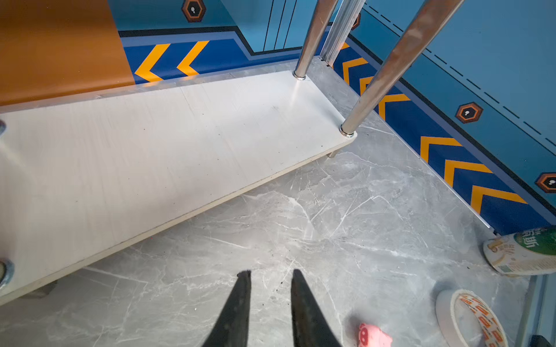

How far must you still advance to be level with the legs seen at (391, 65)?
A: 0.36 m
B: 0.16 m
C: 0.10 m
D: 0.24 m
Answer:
D: 0.24 m
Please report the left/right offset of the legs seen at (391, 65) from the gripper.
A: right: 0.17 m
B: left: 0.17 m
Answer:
A: right: 0.17 m
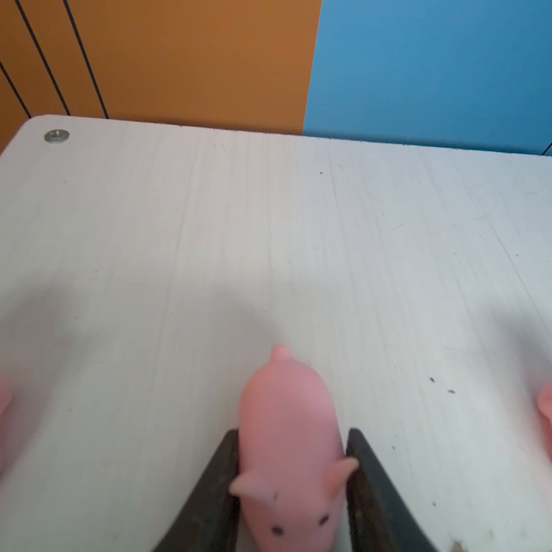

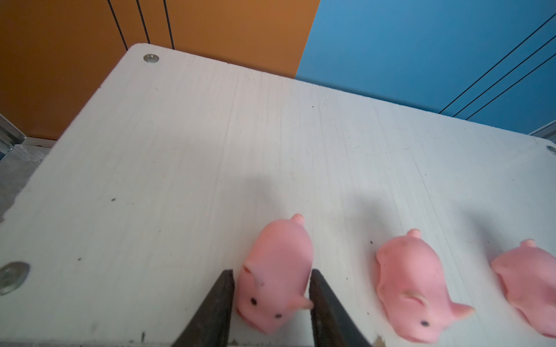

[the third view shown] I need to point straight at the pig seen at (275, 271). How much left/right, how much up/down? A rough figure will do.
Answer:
Right: 0.00 m, up: 0.02 m
